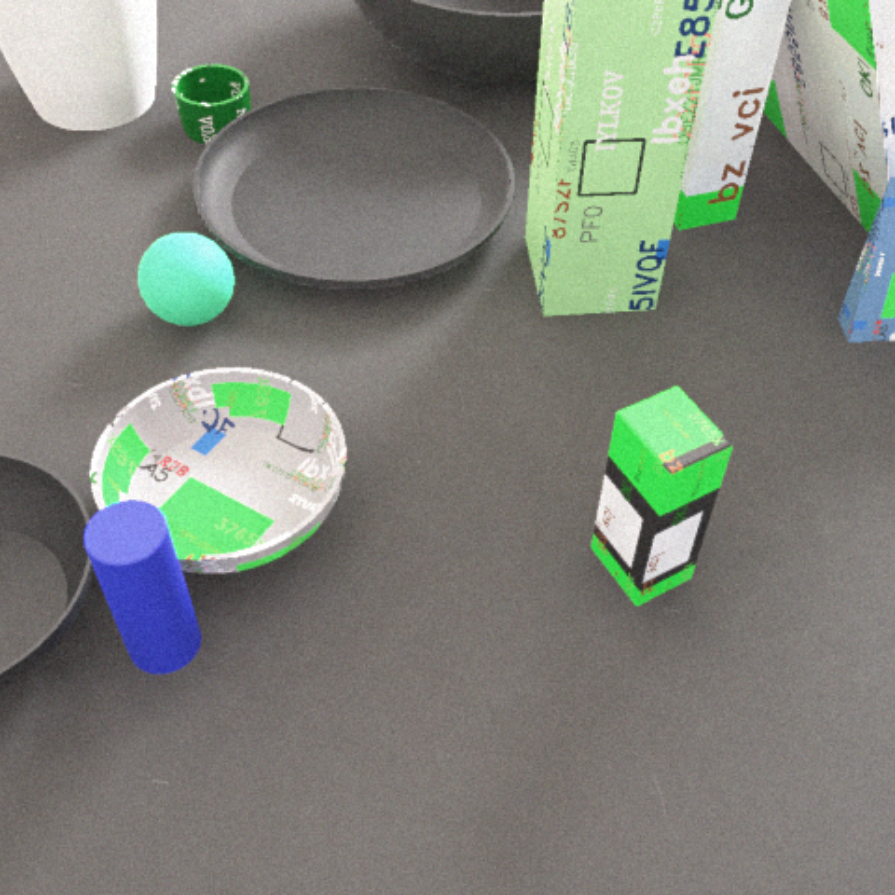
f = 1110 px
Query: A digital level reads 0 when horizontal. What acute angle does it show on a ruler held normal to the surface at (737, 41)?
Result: 0 deg
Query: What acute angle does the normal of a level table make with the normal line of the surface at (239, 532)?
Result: 0 deg
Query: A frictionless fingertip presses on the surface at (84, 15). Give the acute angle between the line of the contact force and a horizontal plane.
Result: 6 deg
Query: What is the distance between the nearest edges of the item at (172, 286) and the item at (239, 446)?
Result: 5cm
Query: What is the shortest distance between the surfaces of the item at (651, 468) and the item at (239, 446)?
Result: 9cm
